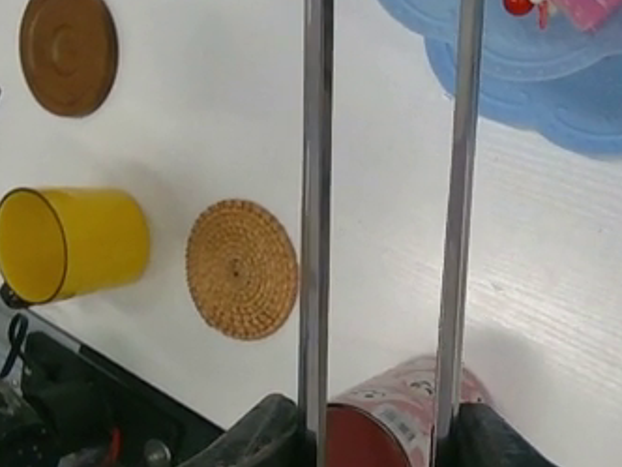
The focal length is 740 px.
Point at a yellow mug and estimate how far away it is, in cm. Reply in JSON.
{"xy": [66, 244], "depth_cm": 52.7}
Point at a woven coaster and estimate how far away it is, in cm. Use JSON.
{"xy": [240, 259], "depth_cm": 55.5}
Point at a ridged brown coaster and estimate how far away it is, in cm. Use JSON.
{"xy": [66, 30], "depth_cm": 59.9}
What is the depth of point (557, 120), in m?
0.415
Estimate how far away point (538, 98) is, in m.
0.420
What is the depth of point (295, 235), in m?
0.532
